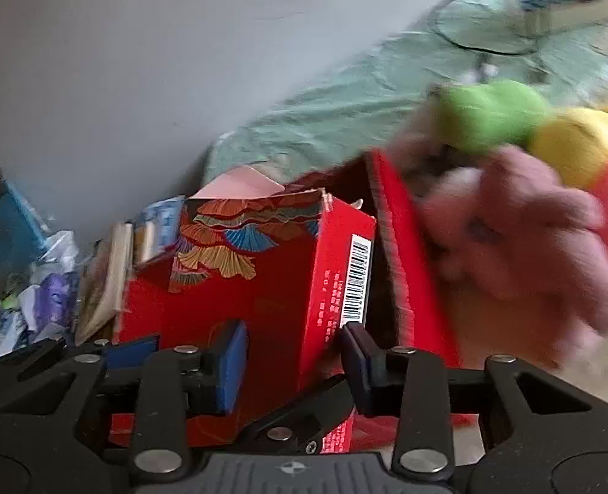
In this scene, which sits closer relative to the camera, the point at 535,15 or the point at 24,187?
the point at 535,15

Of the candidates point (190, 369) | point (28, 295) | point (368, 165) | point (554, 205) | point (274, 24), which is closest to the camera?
point (190, 369)

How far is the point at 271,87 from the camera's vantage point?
2.183 ft

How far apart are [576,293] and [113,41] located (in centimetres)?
67.0

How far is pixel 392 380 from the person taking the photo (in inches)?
3.64

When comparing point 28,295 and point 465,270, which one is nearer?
point 465,270

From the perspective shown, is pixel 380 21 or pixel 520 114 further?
pixel 380 21

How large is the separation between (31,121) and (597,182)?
2.731ft

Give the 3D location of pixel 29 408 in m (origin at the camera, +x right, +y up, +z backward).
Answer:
(-0.049, -0.030, -0.067)

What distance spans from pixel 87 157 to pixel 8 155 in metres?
0.181

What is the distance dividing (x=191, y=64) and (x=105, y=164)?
0.869 ft

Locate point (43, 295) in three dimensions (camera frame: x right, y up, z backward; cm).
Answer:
(-50.7, -10.1, -77.8)

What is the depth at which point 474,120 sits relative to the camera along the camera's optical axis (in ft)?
1.016

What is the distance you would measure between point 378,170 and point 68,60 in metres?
0.580

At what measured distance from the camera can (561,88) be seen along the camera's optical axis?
0.380 meters

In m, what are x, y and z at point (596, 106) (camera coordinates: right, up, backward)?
(0.275, 0.126, -0.344)

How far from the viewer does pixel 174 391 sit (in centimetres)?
7.5

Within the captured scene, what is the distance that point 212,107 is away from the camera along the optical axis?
0.689m

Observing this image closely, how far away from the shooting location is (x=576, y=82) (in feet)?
1.216

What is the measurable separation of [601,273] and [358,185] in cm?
18.8

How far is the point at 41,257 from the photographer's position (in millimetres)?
819

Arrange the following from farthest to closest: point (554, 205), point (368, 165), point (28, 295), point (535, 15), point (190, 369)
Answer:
point (28, 295)
point (535, 15)
point (368, 165)
point (554, 205)
point (190, 369)

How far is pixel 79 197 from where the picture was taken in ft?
2.677
